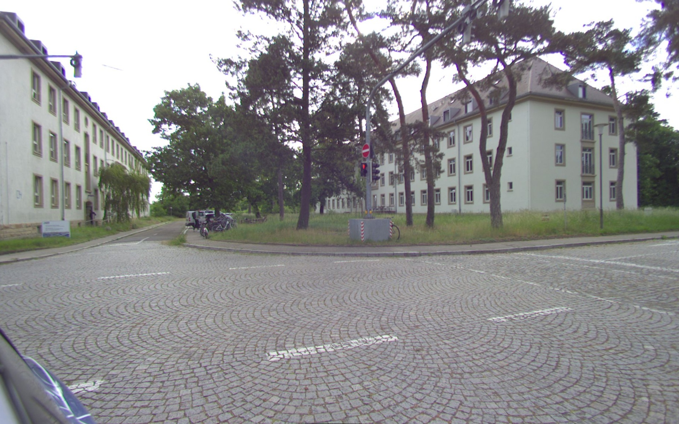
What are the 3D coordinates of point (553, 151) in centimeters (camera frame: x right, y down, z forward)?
(2174, -574, 3501)

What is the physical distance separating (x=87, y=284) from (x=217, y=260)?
14.6 ft

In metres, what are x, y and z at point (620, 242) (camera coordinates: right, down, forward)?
(12.20, 1.30, 15.06)

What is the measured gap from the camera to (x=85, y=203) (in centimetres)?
3409

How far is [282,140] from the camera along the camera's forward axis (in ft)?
67.0

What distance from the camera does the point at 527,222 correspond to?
17644 millimetres

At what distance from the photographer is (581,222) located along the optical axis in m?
18.0

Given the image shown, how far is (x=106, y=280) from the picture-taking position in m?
8.04

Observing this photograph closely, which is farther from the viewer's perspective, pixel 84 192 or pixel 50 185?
pixel 84 192

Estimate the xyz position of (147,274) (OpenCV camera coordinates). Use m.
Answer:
(-4.78, 1.57, 9.02)

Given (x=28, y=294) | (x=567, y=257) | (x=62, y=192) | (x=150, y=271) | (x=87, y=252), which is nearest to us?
(x=28, y=294)

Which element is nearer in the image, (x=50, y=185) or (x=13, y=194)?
(x=13, y=194)

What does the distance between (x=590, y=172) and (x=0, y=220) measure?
48.7 metres

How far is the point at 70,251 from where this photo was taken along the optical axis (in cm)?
1707

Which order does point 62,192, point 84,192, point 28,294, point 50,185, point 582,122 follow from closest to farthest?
point 28,294 < point 50,185 < point 62,192 < point 84,192 < point 582,122

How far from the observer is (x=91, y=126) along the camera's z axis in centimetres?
3652

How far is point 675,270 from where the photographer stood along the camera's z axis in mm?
8377

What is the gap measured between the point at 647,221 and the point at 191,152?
32119 millimetres

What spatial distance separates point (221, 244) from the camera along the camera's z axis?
17.4 meters

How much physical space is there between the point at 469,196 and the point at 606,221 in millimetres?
23657

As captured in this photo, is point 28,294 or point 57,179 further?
point 57,179

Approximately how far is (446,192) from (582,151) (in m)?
14.8

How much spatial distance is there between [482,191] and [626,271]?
32.9 m
